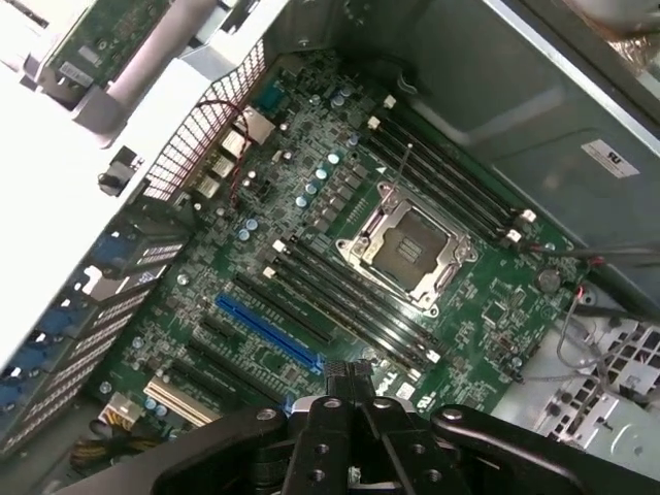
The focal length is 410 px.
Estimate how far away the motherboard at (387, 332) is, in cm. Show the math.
Physical size ~ 29.8 cm
Endpoints: (195, 212), (497, 401)
Apparent size = sqrt((497 - 195)**2 + (401 - 212)**2) = 356 px
Distance = focal length * physical size / apparent size = 410 * 29.8 / 356 = 34.3 cm
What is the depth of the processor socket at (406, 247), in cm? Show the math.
Physical size ~ 8.5 cm
Endpoints: (367, 220), (451, 278)
Apparent size = sqrt((451 - 367)**2 + (278 - 220)**2) = 102 px
Distance = focal length * physical size / apparent size = 410 * 8.5 / 102 = 34.2 cm
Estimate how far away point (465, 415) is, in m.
0.10
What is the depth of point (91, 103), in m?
0.28
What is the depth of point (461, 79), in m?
0.26
